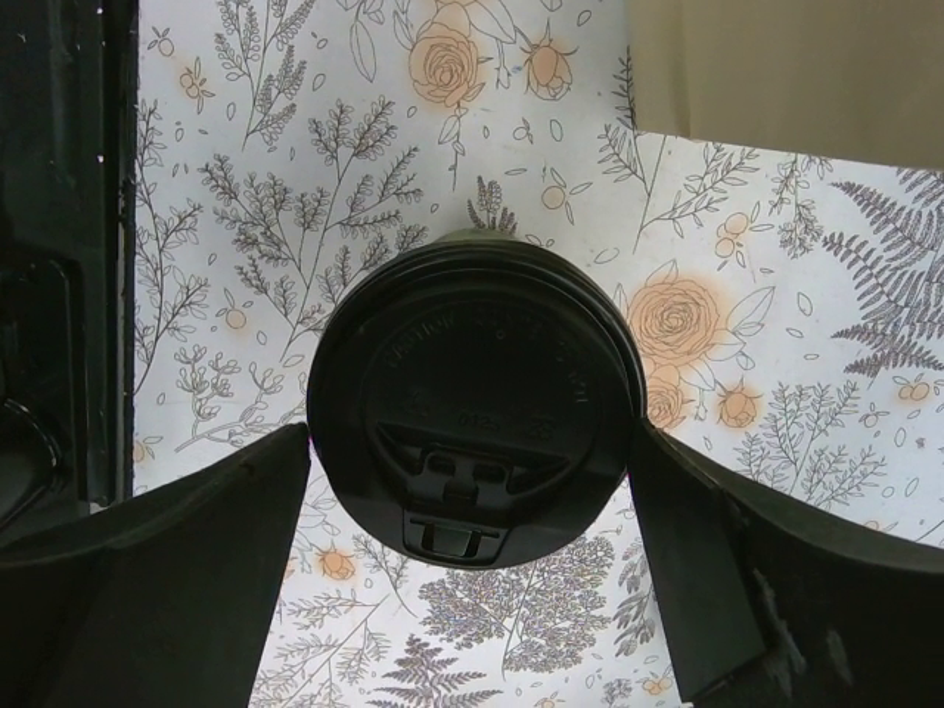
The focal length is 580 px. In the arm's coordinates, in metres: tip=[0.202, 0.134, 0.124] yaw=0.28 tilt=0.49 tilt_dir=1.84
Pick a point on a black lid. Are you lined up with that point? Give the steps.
Black lid: pixel (472, 398)
Spot straight below the gripper: (467, 434)
Offset right in the image ≈ 0.000 m
Offset up in the image ≈ 0.012 m
Image right, in the arm's axes = (cos(yaw), sin(yaw)) = (cos(0.28), sin(0.28)) = (0.961, 0.276)
Image up, in the arm's axes = (-sin(yaw), cos(yaw)) = (-0.276, 0.961)
Move = offset right · image right + offset up · image up = 0.000 · (0.961, 0.276) + 0.012 · (-0.276, 0.961) = (-0.003, 0.012) m
Target = tip + move = (0.202, 0.134) + (-0.003, 0.012) = (0.199, 0.146) m
Distance to move = √((-0.003)² + 0.012²) = 0.012 m
Lined up (within 0.02 m)? 0.012 < 0.02, so yes
